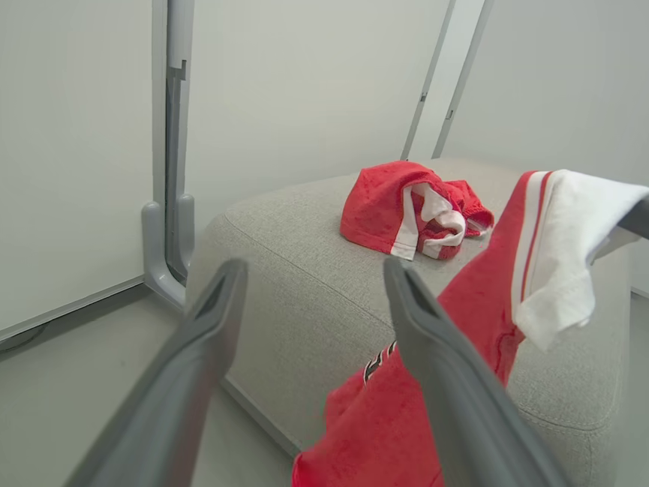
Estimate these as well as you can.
### How far is point 74,422 located from point 473,169 (inches)?
~39.4 inches.

### distance camera point 598,222
Use inches.
~6.8 inches.

### What distance separates point 330,368 from the camera (inches)?
~15.6 inches.

### How long would a straight line from point 598,222 to point 330,368 be (inches)?
~11.5 inches.

